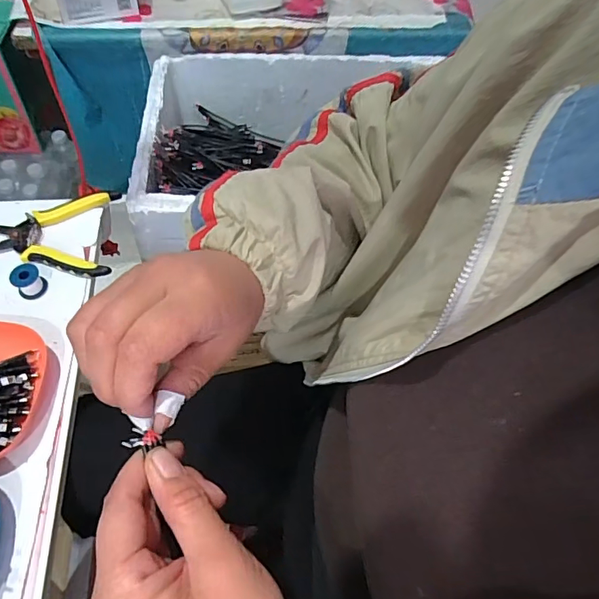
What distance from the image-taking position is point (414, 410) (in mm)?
255

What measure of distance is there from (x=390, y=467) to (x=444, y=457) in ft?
0.110

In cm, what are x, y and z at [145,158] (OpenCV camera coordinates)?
(-20.8, -18.6, 62.3)

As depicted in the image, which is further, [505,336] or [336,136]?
[336,136]

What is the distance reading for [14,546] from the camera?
1.155 feet

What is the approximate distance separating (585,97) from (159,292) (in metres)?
0.190

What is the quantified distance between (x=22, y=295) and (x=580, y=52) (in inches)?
19.34

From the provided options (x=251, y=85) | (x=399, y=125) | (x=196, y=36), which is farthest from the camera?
(x=251, y=85)

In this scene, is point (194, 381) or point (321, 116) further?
point (321, 116)

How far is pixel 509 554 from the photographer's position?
20.5 cm

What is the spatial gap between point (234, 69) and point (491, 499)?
0.762 metres

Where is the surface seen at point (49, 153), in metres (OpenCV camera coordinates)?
(-0.559, -0.322, 1.014)

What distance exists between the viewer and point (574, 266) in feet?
0.664

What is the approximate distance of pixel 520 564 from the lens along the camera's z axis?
0.200 meters

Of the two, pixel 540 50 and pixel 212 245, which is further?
pixel 212 245

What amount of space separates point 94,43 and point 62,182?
1.326 feet

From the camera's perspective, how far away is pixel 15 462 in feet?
1.263

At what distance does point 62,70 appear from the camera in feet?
2.484

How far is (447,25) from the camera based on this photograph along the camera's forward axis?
0.815 m

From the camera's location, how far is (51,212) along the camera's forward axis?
0.534 m

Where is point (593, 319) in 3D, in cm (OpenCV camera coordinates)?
(11.3, 0.9, 20.5)

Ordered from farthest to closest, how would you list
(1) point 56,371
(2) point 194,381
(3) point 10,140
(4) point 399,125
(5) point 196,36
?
(3) point 10,140 > (5) point 196,36 > (1) point 56,371 > (4) point 399,125 > (2) point 194,381

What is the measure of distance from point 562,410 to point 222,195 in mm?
211
